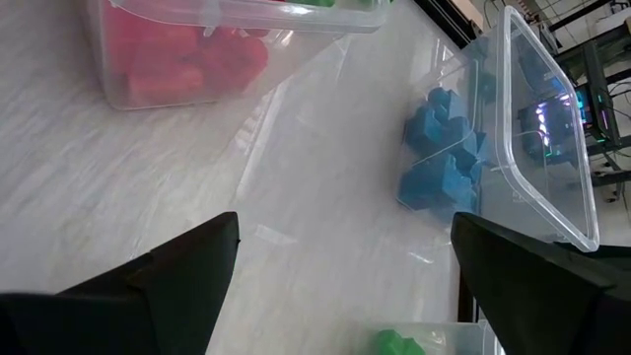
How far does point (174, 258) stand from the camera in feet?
0.23

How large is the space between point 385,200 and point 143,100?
0.27m

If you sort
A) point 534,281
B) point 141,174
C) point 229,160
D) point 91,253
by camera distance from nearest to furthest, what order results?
1. point 534,281
2. point 91,253
3. point 141,174
4. point 229,160

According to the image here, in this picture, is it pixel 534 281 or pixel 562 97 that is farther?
pixel 562 97

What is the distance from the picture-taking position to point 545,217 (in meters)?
0.29

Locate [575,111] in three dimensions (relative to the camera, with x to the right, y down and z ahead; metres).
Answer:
(0.356, -0.091, 0.427)

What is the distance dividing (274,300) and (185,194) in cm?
11.7

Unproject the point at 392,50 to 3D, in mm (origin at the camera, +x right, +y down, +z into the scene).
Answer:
(123, -194, 480)

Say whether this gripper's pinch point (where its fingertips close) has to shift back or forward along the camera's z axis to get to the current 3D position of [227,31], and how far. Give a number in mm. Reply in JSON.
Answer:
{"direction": "forward", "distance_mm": 78}

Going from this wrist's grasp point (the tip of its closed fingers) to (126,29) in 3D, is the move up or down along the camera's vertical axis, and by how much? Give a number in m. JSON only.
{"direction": "up", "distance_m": 0.098}

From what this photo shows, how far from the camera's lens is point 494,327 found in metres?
0.09

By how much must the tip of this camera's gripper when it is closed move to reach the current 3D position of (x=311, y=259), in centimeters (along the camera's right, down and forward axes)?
(-1.1, 5.9, 19.9)

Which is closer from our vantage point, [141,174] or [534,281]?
[534,281]

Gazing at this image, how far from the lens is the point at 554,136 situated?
0.43 m

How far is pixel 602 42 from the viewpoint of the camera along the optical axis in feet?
9.29

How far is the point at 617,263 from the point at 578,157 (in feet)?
9.01

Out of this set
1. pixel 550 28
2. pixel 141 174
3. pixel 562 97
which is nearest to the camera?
pixel 141 174

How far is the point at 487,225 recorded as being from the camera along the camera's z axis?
0.300 ft

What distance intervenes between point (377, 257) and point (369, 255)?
1.2 centimetres

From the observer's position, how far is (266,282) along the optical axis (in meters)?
0.28

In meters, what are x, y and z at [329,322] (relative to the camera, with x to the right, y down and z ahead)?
(0.018, 0.136, 0.302)

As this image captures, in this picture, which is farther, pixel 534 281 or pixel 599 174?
pixel 599 174

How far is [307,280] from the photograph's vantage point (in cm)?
30.0

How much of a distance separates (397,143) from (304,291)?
23.6cm

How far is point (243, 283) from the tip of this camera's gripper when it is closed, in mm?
184

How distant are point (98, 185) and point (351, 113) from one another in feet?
0.90

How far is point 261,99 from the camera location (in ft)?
1.06
